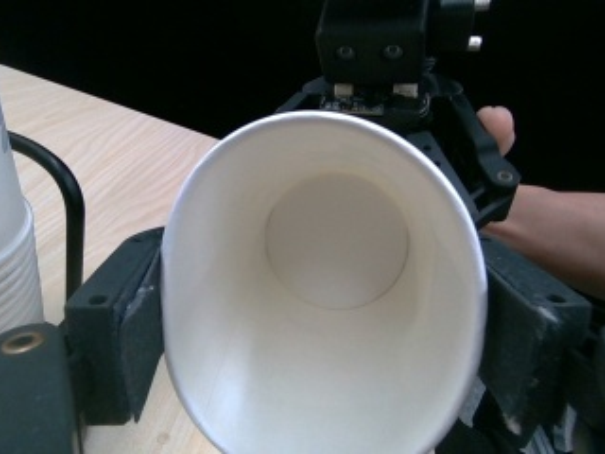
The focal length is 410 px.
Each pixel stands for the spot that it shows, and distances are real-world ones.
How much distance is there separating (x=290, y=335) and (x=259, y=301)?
12 mm

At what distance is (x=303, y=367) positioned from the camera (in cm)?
9.7

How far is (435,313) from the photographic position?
8.7 centimetres

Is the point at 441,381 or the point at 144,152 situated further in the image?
the point at 144,152

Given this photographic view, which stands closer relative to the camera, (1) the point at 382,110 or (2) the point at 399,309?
(2) the point at 399,309

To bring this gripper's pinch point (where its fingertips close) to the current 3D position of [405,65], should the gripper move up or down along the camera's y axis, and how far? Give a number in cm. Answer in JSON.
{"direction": "up", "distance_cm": 7.5}

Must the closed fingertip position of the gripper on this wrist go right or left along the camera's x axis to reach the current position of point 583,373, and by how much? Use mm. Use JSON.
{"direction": "right", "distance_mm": 37}

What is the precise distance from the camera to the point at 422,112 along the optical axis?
179 mm

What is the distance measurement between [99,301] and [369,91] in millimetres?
158

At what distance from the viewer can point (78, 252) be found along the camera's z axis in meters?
0.156

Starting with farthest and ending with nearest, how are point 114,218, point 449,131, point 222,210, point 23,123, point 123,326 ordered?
point 23,123 > point 114,218 > point 449,131 > point 222,210 > point 123,326

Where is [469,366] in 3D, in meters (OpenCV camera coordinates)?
(0.028, 0.023, 0.071)

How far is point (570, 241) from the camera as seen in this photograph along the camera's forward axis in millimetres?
307

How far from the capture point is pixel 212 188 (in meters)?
0.079

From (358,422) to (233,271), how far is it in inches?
1.69

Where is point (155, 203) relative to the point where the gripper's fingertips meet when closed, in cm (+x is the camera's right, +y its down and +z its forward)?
(-13.6, -2.9, 25.6)

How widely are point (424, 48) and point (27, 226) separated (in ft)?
0.547

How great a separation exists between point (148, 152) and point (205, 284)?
1.323 feet

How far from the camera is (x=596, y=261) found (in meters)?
0.311

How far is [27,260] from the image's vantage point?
5.44 inches

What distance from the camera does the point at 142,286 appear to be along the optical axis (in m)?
0.071

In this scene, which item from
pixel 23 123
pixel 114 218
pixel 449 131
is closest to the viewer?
pixel 449 131

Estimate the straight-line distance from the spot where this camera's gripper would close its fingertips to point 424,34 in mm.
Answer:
109

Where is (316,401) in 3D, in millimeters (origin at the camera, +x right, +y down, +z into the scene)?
(3, 38, 90)

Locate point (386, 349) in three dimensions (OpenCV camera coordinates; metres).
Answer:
(0.019, 0.028, 0.095)

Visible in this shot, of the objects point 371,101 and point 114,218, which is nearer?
point 371,101
